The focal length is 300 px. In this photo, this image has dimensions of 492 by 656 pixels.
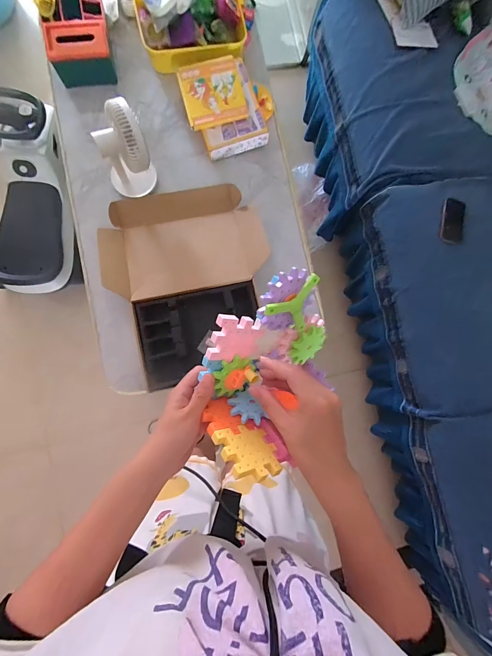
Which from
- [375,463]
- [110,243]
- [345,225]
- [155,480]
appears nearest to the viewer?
[155,480]

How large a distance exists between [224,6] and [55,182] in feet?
2.595

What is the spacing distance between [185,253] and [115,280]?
0.717 feet

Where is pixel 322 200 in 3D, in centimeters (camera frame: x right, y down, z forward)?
(34.7, -57.6, 135.9)

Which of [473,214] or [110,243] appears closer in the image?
[110,243]

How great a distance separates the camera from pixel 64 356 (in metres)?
1.302

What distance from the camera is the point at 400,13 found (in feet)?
3.283

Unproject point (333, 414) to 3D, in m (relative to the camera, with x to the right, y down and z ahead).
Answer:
(0.085, 0.084, 0.289)

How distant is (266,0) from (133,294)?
1701 mm

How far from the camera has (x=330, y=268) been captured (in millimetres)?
1372

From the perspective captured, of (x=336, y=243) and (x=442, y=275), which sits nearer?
(x=442, y=275)

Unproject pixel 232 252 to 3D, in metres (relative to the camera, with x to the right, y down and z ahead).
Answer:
(-0.040, -0.229, 0.912)

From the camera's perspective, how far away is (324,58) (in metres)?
1.127

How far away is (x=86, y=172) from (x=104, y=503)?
97.6cm

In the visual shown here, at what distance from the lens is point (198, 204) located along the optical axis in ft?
3.074

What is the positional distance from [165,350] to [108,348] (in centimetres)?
18.8

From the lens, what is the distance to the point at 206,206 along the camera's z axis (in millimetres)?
945

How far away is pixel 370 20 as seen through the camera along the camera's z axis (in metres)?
1.009

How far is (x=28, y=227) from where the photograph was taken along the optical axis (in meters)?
1.082

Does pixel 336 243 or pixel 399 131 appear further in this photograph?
pixel 336 243

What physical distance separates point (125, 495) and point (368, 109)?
124.6cm

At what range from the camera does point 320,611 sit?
0.208 metres

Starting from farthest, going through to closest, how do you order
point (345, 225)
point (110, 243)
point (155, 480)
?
1. point (345, 225)
2. point (110, 243)
3. point (155, 480)
